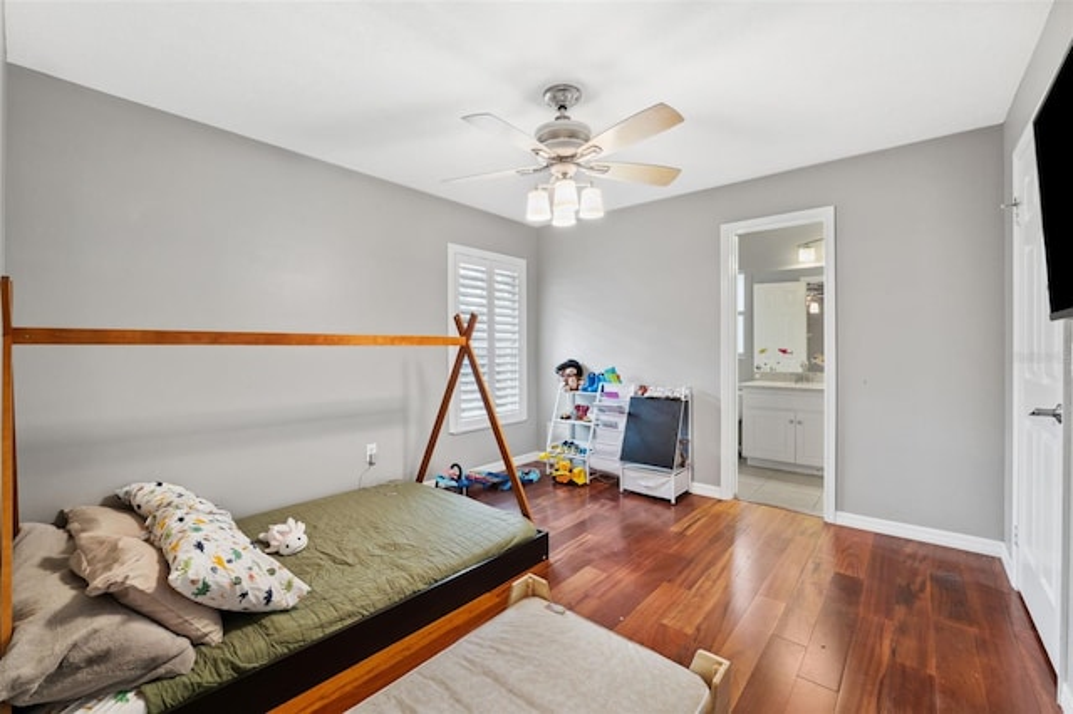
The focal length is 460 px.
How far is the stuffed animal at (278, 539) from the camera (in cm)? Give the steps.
Edges: (257, 542), (304, 523)
Actual size ~ 25.1 cm
Size in the image = sqrt((304 - 257)**2 + (542 - 523)**2) = 51 px
Depth = focal length * actual size / size in the image = 460 * 25.1 / 51 = 226.4 cm
